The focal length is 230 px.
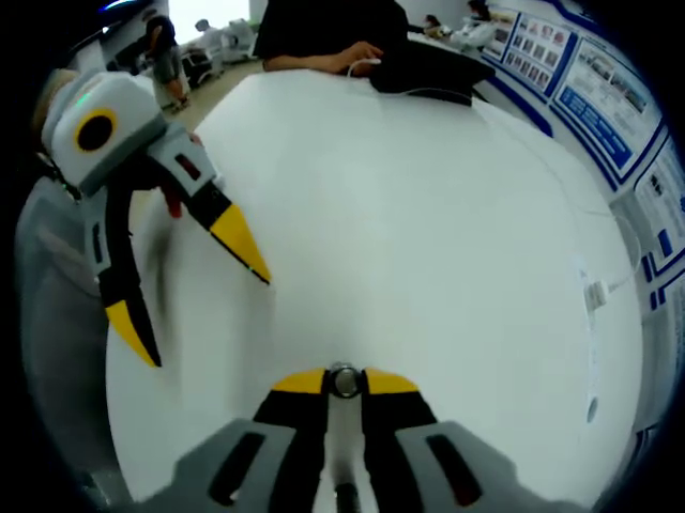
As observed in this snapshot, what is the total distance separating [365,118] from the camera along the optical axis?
0.882 feet

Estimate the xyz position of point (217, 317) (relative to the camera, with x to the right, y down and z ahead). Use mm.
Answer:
(-97, 41, 147)

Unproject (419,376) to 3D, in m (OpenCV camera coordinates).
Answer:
(0.052, 0.081, 0.141)

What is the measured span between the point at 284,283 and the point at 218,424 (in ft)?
0.403

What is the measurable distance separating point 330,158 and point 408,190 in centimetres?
9.0

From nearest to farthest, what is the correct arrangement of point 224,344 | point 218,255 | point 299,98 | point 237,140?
1. point 224,344
2. point 218,255
3. point 237,140
4. point 299,98

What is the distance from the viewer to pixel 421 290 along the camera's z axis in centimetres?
16.9

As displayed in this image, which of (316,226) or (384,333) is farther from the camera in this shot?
(316,226)

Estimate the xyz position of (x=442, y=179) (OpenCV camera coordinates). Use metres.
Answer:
(0.109, -0.096, 0.226)

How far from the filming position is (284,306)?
15.6 centimetres

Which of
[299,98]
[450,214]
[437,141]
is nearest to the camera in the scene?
[450,214]

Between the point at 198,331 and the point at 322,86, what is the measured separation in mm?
427

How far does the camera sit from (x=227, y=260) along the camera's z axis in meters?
0.166

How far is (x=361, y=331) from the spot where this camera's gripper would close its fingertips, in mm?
31

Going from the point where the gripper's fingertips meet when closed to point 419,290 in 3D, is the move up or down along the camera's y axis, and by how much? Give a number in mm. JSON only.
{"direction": "up", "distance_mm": 41}

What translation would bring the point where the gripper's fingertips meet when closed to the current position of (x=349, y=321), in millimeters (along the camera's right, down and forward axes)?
(-2, -21, 30)

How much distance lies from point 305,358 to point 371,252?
9.5cm

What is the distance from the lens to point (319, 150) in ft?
0.751

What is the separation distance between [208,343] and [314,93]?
390 millimetres

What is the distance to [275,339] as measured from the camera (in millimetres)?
145

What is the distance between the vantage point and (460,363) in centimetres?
14.6

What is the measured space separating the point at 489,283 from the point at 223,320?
0.740 ft

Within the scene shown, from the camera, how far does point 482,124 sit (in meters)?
0.319

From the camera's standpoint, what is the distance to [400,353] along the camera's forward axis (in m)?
0.148

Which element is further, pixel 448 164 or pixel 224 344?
pixel 448 164

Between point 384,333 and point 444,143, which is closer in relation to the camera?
point 384,333

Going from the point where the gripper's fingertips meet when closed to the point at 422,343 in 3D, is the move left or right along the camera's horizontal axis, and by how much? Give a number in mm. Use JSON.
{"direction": "right", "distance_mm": 51}
